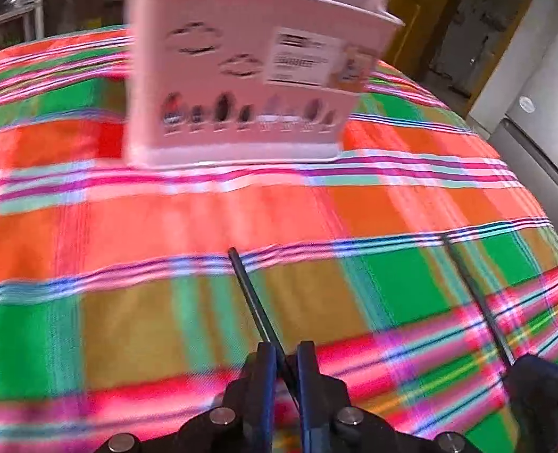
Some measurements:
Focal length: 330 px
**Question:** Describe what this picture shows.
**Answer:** A black gripper reaches toward a thin dark stick on a colourful plaid cloth, with another stick to the right and a pink container behind.

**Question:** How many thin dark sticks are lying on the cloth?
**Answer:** Two

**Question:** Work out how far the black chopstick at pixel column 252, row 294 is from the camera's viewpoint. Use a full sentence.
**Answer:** From the lens, the black chopstick at pixel column 252, row 294 is about 5.5 in away.

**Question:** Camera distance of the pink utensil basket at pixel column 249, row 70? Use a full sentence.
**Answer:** The distance between the lens and the pink utensil basket at pixel column 249, row 70 is 6.2 in.

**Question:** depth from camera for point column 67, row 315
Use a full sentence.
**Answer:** The image puts point column 67, row 315 at a depth of 4.4 in.

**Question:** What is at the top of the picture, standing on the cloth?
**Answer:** It is a pink plastic container with small cutouts in its side.

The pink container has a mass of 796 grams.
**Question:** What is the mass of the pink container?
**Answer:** 796 grams

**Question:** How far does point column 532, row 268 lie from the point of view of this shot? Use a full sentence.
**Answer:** In this image, the depth of point column 532, row 268 is roughly 7.9 in.

